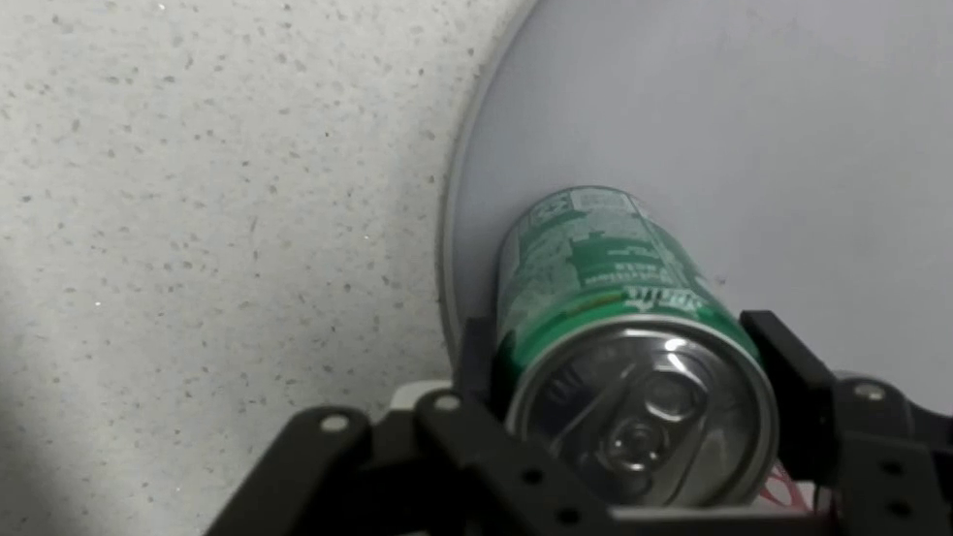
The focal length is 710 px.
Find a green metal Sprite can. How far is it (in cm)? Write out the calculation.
Location: (642, 398)
Endpoints: (499, 353), (751, 341)
Span in pixels = √((751 − 499)² + (353 − 341)²) = 252 px
Real span ≈ 5.0 cm
Depth = focal length × real span ÷ span in pixels = 710 × 5.0 ÷ 252 = 14.1 cm
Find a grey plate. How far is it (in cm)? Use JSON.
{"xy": [827, 90], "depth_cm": 21.1}
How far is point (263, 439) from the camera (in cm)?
27.5
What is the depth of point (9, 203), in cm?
24.4
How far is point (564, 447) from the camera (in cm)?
14.2
